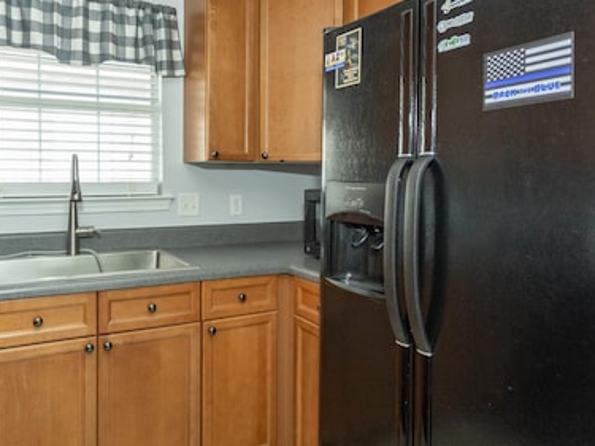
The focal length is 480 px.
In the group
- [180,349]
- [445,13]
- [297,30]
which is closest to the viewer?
[445,13]

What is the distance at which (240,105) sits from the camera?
225 centimetres

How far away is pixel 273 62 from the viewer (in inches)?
89.1

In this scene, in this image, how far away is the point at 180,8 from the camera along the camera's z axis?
7.60 feet

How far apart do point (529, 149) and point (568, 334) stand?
314 mm

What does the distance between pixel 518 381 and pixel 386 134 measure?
589 millimetres

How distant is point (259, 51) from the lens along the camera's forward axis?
2264mm

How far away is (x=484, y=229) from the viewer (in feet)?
3.27

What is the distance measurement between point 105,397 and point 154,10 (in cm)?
175

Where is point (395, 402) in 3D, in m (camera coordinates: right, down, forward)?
(0.22, 0.42, 1.24)

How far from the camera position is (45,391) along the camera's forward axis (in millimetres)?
1567

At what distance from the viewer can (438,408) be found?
3.69 feet

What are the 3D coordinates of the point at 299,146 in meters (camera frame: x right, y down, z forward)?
(0.00, -0.36, 2.27)

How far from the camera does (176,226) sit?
2.39 metres

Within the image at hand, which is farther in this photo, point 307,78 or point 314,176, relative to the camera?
point 314,176

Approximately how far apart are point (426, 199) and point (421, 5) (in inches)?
17.7

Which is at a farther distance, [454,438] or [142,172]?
[142,172]

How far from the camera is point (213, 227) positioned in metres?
2.49

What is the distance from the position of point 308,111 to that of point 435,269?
4.40 feet

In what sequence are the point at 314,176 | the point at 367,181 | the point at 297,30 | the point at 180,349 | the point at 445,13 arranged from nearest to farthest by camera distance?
the point at 445,13 → the point at 367,181 → the point at 180,349 → the point at 297,30 → the point at 314,176

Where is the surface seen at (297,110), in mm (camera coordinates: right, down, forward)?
(-8, -536, 2265)

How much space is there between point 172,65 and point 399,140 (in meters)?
1.49

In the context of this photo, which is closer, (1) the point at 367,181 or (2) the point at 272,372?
(1) the point at 367,181
